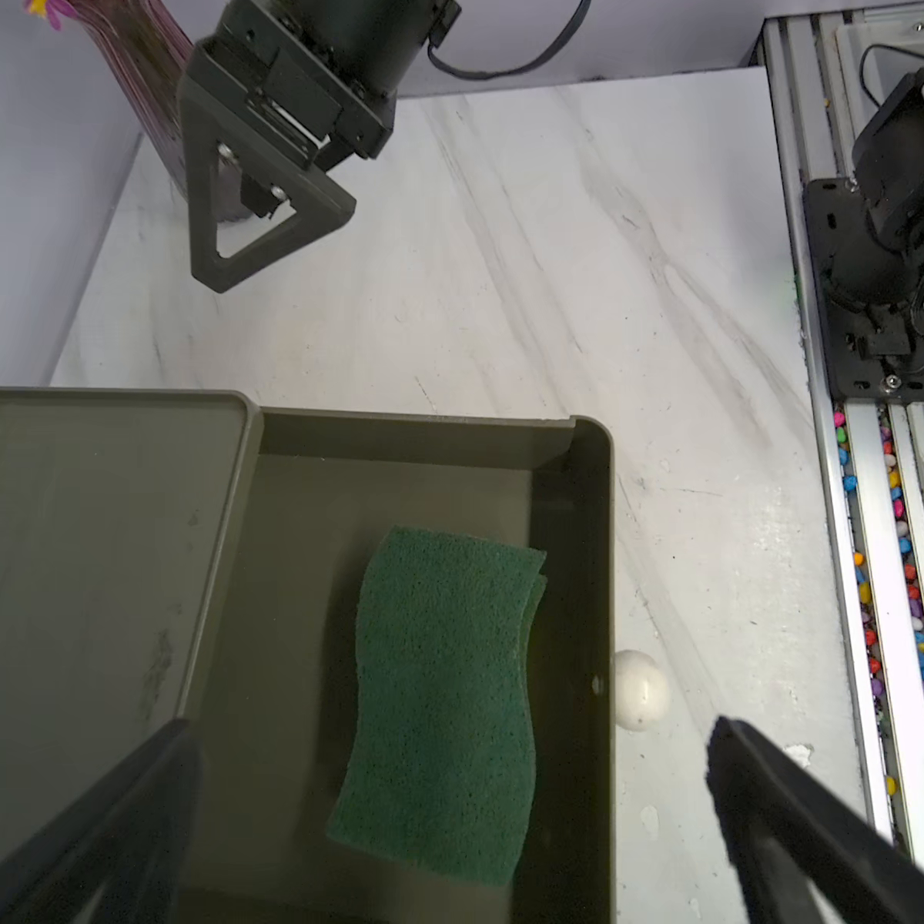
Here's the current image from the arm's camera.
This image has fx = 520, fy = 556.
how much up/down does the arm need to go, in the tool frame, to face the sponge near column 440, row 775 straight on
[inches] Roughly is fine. 4 in down.
